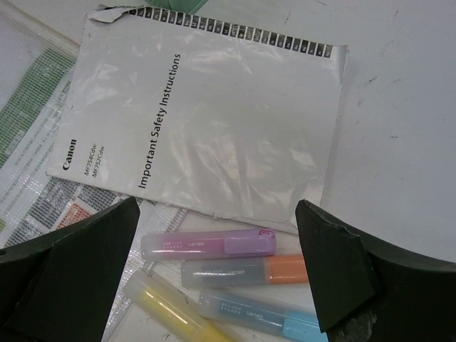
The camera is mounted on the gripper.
<question>Which is horizontally closer to the left edge of the image, the pink highlighter @ column 251, row 242 or the yellow highlighter @ column 155, row 296?</question>
<answer>the yellow highlighter</answer>
<question>Would the pink highlighter @ column 251, row 242 have to move rightward in the image to sit directly above or below the yellow highlighter @ column 155, row 296?</question>
<answer>no</answer>
